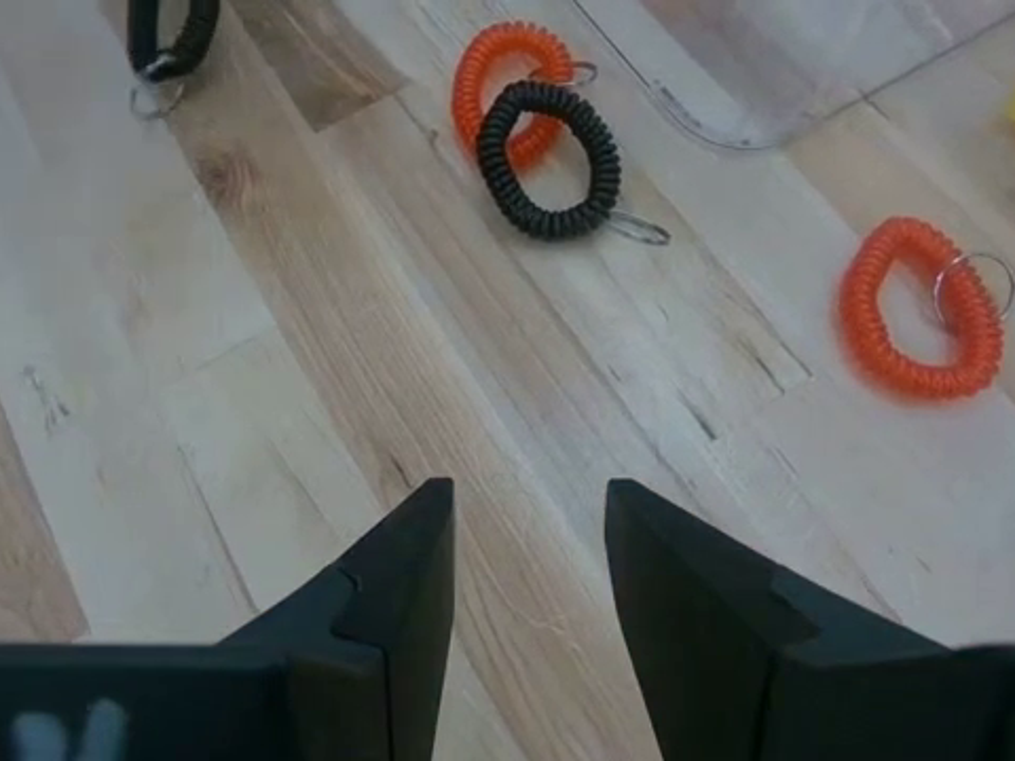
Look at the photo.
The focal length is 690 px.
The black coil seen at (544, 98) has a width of 5.1 centimetres.
